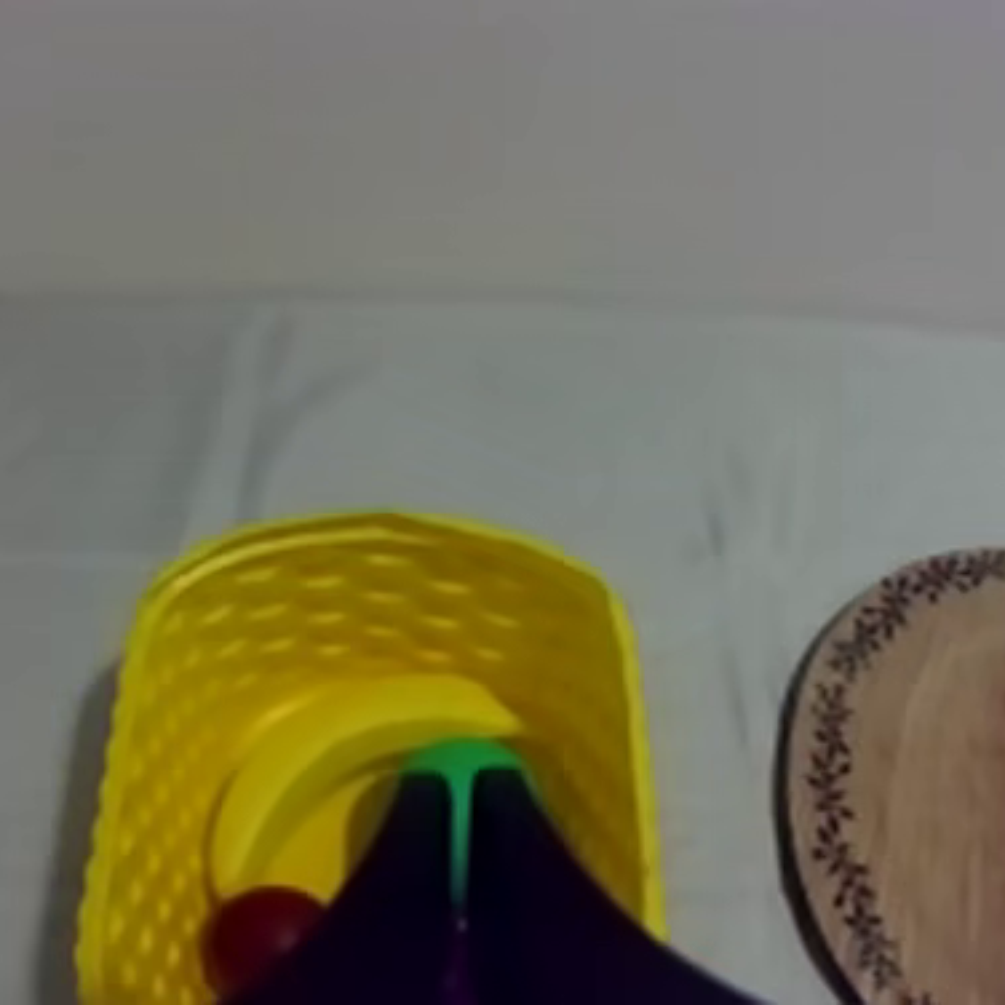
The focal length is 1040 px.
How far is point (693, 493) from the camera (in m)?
0.548
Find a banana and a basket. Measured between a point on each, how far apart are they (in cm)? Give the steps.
Banana: at (383, 717), depth ≈ 44.7 cm
Basket: at (319, 597), depth ≈ 42.2 cm
Offset in the image plane ≈ 6.0 cm
Depth offset = 44.7 - 42.2 = 2.5 cm
Straight-line distance = sqrt(offset in the image plane^2 + depth offset^2) = sqrt(6.0^2 + 2.5^2) = 6.5 cm
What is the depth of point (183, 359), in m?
0.601
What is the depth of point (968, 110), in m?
0.518
